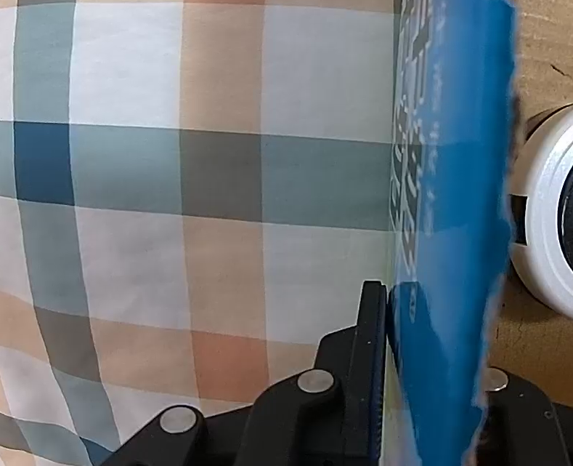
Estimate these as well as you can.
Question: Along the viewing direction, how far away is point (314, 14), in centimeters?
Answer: The depth is 13.4 centimeters.

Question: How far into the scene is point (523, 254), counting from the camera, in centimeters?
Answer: The depth is 11.6 centimeters.

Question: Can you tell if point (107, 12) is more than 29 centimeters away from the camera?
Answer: No

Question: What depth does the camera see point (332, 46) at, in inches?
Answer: Point (332, 46) sits about 5.4 inches away.

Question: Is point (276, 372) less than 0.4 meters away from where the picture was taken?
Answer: Yes

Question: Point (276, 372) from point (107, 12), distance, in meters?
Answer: roughly 0.148 meters

